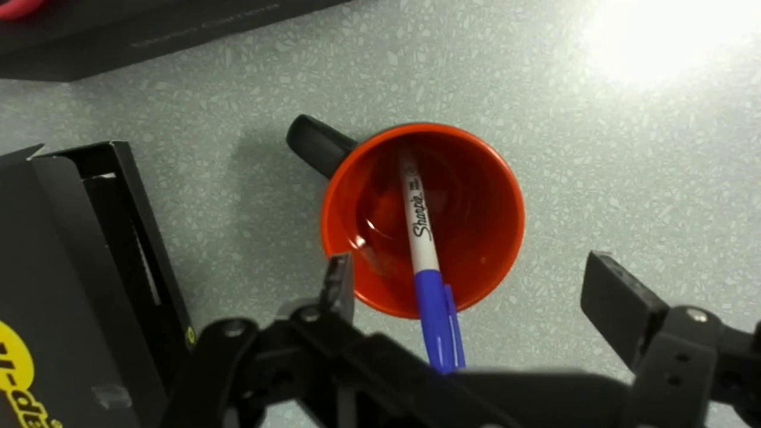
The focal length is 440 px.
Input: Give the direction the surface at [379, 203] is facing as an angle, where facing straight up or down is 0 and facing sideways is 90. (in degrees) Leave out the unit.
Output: 10
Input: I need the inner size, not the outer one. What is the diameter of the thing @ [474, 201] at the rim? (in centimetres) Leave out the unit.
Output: 8.3
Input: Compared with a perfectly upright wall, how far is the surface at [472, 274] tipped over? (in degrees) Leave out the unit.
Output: 4
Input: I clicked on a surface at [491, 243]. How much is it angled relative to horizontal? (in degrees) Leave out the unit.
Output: 85
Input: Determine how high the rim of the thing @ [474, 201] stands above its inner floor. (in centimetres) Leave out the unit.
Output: 7.9
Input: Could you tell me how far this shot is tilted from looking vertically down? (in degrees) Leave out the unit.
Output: 14
